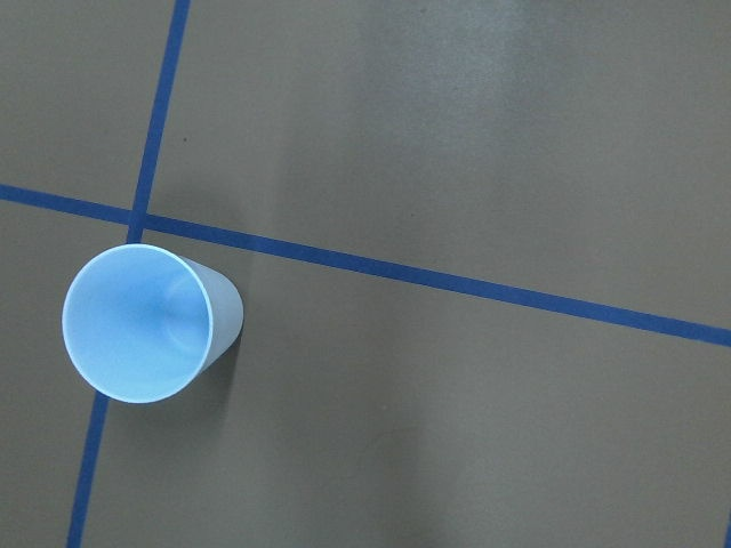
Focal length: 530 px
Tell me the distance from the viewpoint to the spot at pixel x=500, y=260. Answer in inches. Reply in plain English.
From the viewpoint of this photo, the spot at pixel x=500, y=260 is 13.0 in away.
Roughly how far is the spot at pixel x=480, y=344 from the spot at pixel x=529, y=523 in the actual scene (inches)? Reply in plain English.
Measured in 3D, the distance from the spot at pixel x=480, y=344 to the spot at pixel x=529, y=523 is 4.6 in.
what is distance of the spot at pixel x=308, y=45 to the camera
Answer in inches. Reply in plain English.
The distance between the camera and the spot at pixel x=308, y=45 comes out to 13.4 in.
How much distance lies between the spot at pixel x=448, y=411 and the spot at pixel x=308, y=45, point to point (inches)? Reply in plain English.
The real-world distance between the spot at pixel x=448, y=411 and the spot at pixel x=308, y=45 is approximately 9.9 in.
